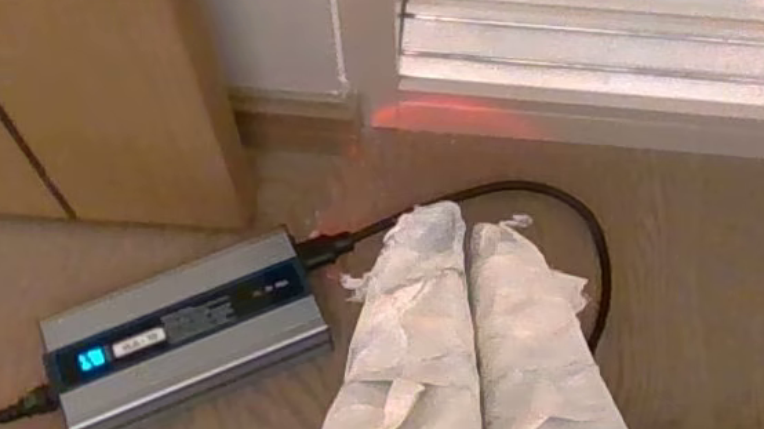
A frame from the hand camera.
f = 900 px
**Question:** What's the overall length of the grey power box?
(a) 113mm
(b) 217mm
**Answer:** b

**Question:** Verify: width of the grey power box > 50mm?
(a) Yes
(b) No
**Answer:** a

**Question:** What depth would a depth sensor at the camera report for the grey power box?
(a) 726mm
(b) 1209mm
**Answer:** a

